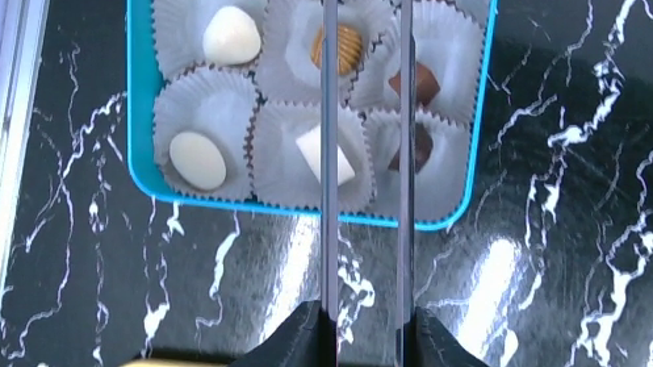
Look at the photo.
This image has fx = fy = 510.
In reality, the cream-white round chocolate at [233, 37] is 0.031 m wide.
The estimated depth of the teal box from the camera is 0.281 m.
